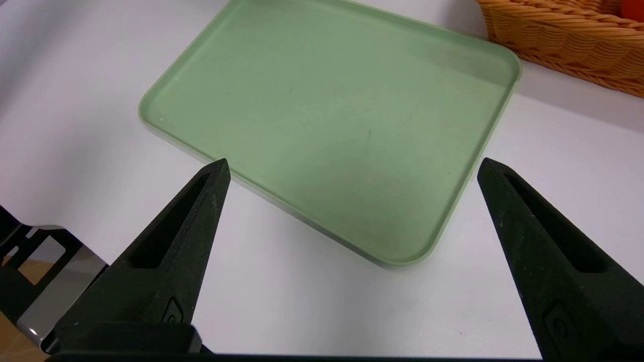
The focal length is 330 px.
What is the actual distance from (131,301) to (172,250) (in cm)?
1.6

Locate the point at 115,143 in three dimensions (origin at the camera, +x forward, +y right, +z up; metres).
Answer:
(0.400, -0.257, 0.049)

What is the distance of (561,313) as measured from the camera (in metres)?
0.073

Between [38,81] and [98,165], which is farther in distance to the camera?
[38,81]

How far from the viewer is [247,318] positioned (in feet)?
0.967

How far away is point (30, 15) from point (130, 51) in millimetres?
237

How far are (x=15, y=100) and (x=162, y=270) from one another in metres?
0.577

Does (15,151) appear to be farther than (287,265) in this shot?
Yes

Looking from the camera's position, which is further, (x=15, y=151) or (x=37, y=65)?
(x=37, y=65)

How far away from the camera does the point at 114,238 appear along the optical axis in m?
0.349

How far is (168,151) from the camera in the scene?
38.2 cm

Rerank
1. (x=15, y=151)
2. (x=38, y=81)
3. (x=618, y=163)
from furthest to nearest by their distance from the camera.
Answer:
(x=38, y=81) → (x=15, y=151) → (x=618, y=163)

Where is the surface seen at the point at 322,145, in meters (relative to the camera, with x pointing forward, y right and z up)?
(0.350, -0.002, 0.040)

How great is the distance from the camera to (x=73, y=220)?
36.6 centimetres

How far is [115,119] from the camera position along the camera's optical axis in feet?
1.364

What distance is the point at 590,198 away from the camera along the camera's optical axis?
288 millimetres

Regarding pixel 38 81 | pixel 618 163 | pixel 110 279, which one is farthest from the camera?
pixel 38 81

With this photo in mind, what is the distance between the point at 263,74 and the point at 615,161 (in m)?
0.376

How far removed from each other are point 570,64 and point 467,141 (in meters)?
0.133

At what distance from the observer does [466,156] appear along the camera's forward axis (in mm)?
320

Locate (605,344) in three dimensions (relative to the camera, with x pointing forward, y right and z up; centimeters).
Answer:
(6.2, 5.4, -3.1)

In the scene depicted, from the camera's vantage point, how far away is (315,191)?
1.083 ft

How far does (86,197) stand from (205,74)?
0.203 m
